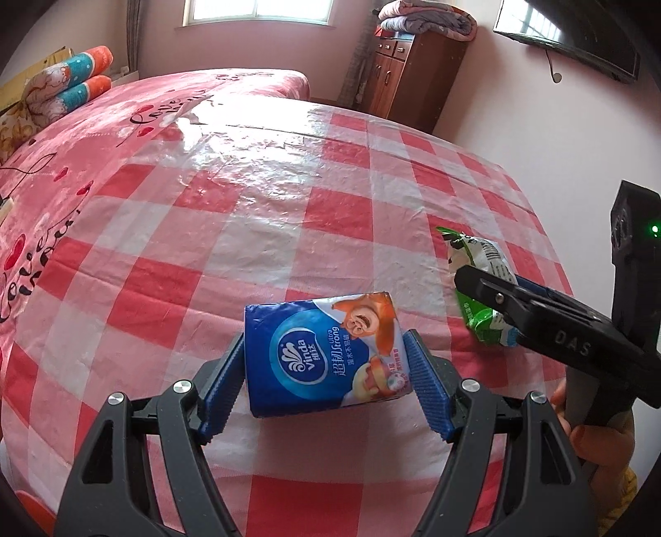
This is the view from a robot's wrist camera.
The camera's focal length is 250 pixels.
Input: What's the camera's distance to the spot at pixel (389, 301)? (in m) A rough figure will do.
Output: 0.12 metres
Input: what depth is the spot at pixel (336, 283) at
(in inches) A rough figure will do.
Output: 7 inches
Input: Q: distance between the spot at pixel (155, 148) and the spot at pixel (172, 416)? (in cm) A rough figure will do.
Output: 30 centimetres
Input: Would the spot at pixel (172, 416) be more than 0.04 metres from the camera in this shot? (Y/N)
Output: Y
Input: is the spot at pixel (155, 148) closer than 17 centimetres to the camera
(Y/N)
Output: N
